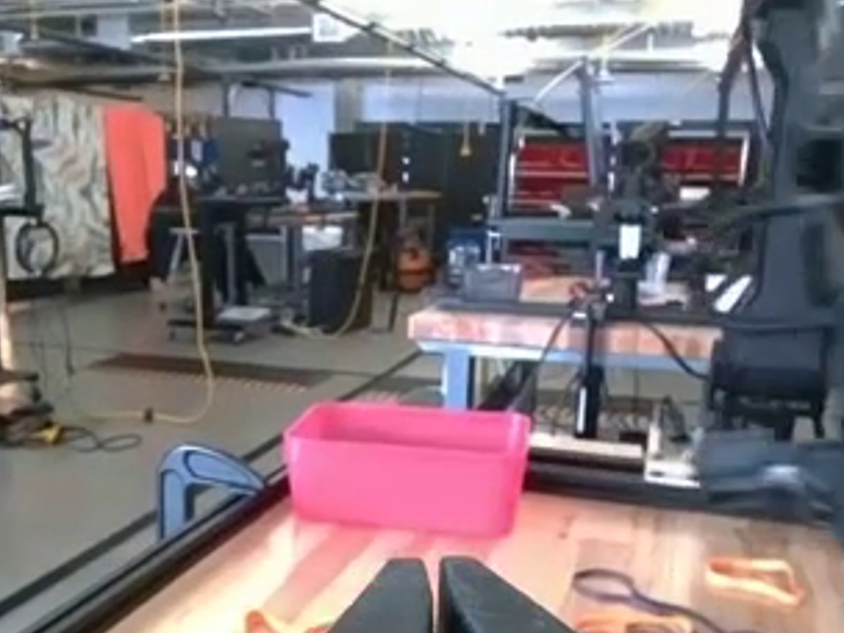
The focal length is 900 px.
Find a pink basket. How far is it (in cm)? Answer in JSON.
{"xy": [398, 467], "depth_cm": 66.3}
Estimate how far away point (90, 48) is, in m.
5.063
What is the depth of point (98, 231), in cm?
506.3
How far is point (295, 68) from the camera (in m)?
5.065
